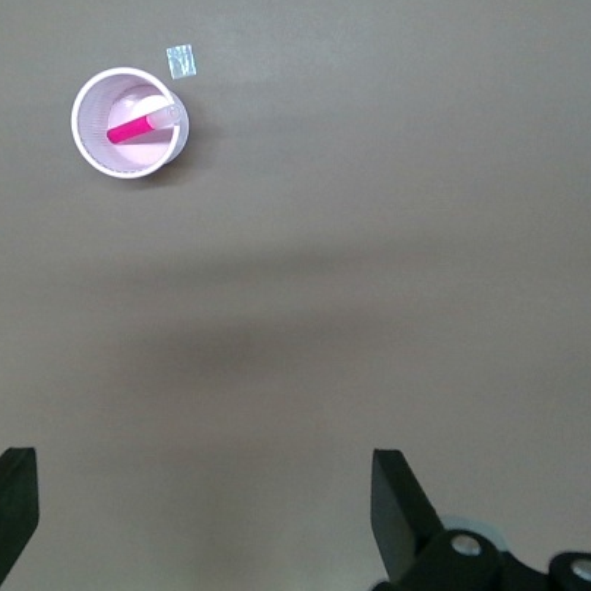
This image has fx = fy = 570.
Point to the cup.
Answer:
column 82, row 130
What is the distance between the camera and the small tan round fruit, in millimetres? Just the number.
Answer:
Not in view.
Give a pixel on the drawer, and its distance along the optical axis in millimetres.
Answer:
Not found.
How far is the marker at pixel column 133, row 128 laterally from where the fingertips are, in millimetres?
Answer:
89 to the left
